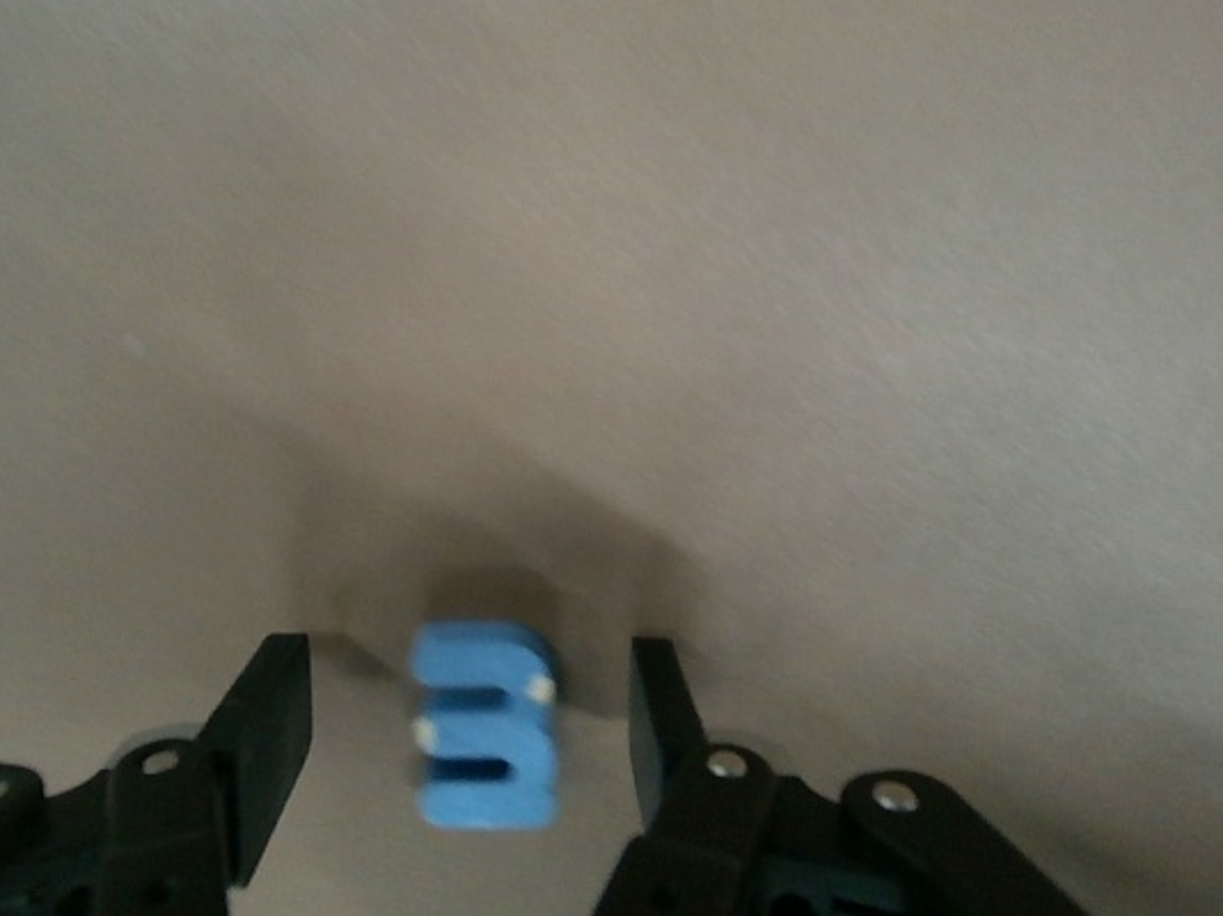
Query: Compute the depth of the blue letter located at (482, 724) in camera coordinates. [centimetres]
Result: 14.1
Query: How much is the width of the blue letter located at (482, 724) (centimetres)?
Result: 2.3
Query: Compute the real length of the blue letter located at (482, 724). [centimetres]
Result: 3.3
